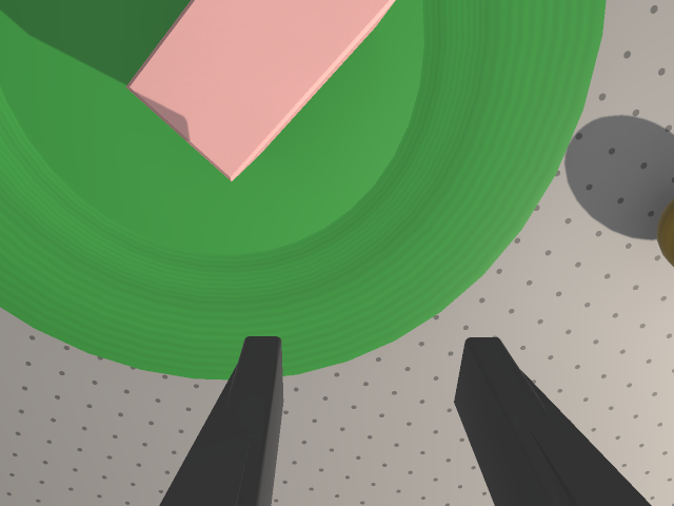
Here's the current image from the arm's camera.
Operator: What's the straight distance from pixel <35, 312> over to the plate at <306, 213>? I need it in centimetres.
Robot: 11.8 centimetres.
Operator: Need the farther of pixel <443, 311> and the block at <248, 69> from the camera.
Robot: Pixel <443, 311>.
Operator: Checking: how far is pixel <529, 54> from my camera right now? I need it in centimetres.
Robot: 13.7 centimetres.
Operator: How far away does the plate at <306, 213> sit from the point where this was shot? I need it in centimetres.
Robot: 16.5 centimetres.
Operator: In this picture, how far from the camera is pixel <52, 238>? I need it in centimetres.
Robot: 16.1 centimetres.
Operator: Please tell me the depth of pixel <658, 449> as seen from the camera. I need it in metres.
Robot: 0.221 metres.
